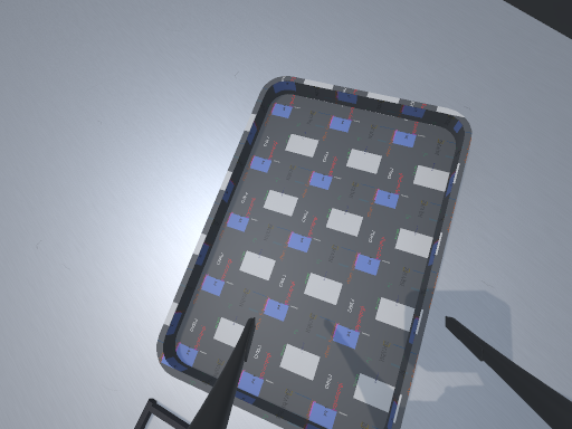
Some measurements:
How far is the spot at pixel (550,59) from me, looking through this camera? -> ~25.4cm
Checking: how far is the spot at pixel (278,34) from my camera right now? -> ~30.0cm
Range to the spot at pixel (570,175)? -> ~22.8cm
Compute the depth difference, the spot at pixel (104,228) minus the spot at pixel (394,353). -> ~6.0cm
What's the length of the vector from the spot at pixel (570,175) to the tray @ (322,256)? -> ~18.4cm
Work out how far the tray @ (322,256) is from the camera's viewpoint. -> ~23.5cm
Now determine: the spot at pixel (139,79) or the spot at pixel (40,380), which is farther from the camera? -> The spot at pixel (139,79)
